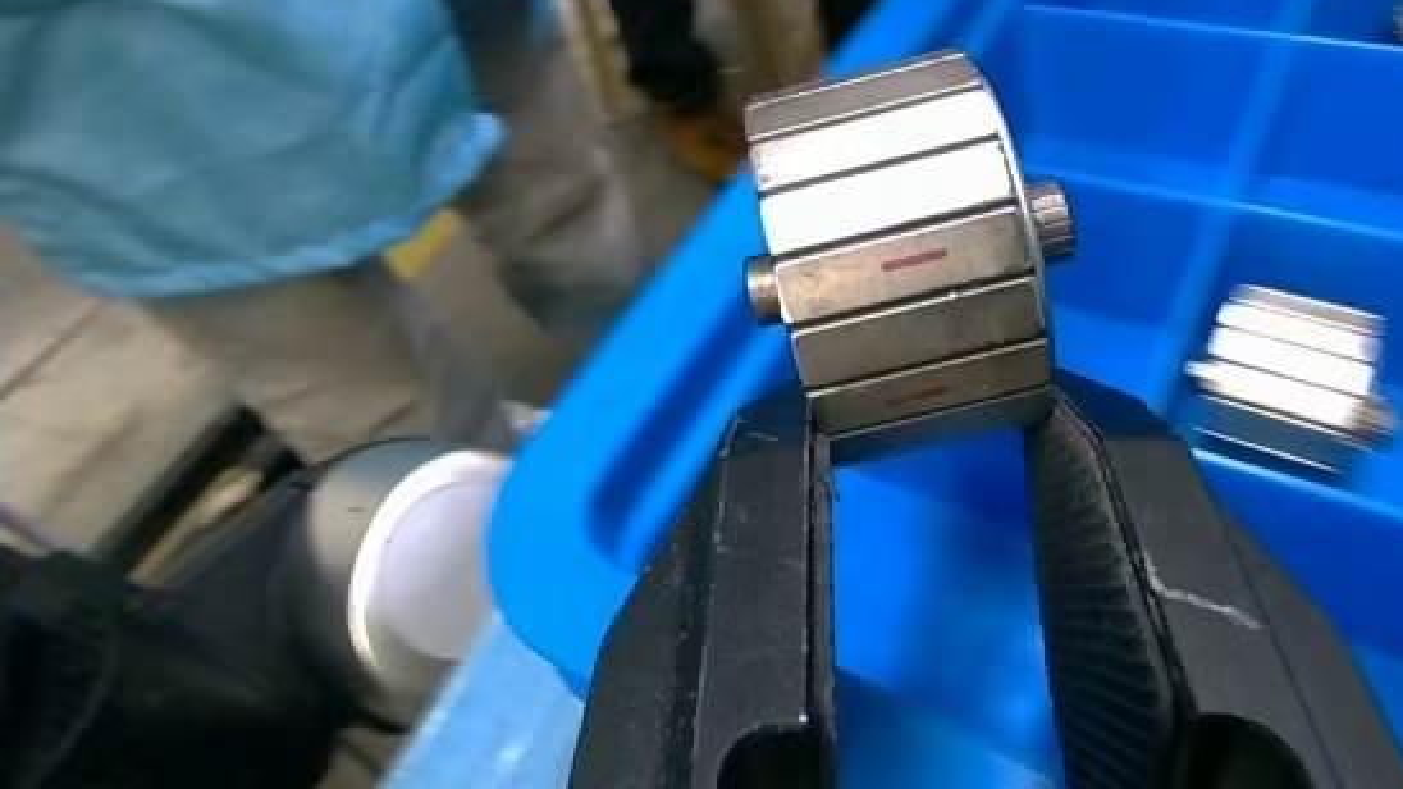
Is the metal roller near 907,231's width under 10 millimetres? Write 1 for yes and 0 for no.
0

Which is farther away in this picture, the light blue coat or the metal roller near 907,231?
the light blue coat

